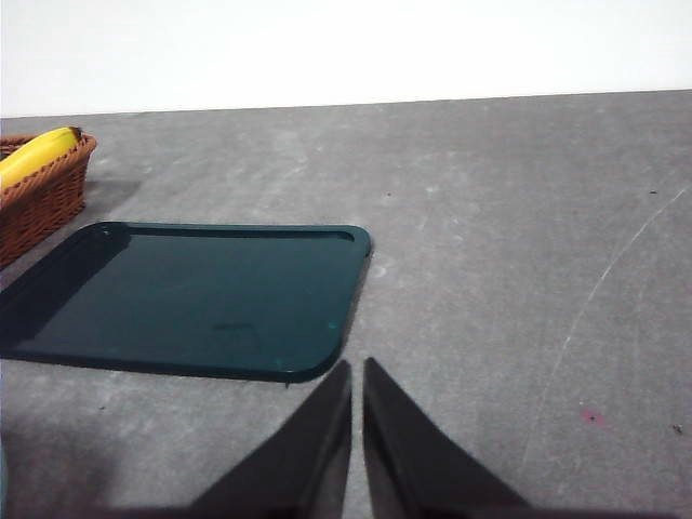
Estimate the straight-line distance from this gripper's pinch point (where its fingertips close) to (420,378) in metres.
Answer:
0.156

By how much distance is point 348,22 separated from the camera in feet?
2.129

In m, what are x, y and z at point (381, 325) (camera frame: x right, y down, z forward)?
(0.017, 0.043, 0.310)

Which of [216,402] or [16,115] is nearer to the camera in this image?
[216,402]

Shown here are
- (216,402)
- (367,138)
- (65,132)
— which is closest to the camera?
(216,402)

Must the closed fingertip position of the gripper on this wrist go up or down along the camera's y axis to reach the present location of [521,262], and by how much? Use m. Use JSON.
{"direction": "up", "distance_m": 0.027}

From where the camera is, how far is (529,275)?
340 mm

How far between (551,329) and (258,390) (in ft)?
0.578

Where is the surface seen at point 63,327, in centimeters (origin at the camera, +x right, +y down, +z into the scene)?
(-19.9, 4.7, 33.4)

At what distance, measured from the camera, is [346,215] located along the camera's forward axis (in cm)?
43.6

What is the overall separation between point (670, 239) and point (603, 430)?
7.64 inches

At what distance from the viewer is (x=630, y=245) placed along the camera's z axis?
35.7 centimetres

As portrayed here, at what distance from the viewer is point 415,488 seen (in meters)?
0.070

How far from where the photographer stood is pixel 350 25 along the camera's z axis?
65.1 cm

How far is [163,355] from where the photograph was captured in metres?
0.301

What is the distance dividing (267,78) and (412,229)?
422 mm

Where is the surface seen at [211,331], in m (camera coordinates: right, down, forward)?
(-0.092, 0.047, 0.315)

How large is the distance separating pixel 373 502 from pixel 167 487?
0.167 meters

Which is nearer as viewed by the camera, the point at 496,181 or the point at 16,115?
the point at 496,181

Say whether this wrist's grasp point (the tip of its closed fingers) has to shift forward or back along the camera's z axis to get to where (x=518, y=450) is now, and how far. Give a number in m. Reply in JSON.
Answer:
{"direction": "forward", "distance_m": 0.106}

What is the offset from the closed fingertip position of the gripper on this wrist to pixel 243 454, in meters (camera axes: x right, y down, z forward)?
(-0.056, 0.068, 0.118)

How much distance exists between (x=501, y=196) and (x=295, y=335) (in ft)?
0.785

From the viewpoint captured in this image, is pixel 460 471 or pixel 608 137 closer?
pixel 460 471

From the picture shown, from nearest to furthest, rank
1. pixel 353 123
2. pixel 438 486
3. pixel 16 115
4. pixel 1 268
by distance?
pixel 438 486
pixel 1 268
pixel 353 123
pixel 16 115

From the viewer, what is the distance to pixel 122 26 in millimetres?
702

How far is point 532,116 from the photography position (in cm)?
60.3

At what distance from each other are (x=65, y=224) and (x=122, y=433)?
29.4 cm
